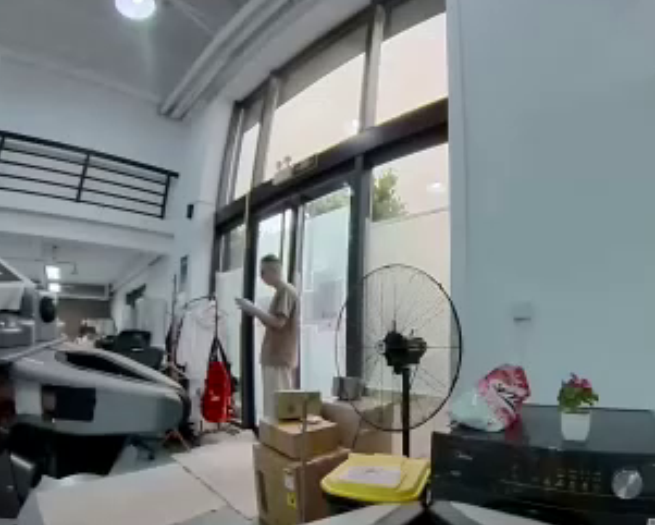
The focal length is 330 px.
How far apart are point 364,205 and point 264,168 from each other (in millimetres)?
1803

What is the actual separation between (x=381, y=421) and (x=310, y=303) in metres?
1.457

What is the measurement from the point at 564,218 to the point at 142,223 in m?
5.175

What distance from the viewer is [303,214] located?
3195mm

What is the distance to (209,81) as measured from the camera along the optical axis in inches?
183.05

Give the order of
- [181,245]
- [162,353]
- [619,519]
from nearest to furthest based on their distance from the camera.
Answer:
[619,519] → [162,353] → [181,245]

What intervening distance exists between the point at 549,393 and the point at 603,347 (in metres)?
0.311

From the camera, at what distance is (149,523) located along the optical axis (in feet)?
5.028

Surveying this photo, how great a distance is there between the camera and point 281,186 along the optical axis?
3.358 m

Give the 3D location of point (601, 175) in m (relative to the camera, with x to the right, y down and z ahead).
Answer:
(1.117, -0.445, 1.103)

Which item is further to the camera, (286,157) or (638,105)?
(286,157)

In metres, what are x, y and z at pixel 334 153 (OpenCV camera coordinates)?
(0.033, -0.916, 2.855)

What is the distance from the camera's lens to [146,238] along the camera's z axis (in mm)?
4894

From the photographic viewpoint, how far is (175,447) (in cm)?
292.5

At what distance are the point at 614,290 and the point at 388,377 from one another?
1.478m

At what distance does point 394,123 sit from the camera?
2410mm

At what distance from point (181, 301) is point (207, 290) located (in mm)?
359

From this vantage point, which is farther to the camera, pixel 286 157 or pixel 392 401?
pixel 286 157

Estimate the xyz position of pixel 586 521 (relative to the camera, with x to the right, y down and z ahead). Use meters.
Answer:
(0.503, 0.518, 0.388)

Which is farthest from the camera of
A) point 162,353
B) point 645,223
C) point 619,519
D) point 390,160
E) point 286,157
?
point 286,157

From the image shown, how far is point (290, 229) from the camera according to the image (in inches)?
127.50

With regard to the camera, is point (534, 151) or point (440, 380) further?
point (440, 380)

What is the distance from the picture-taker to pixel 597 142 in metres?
1.136
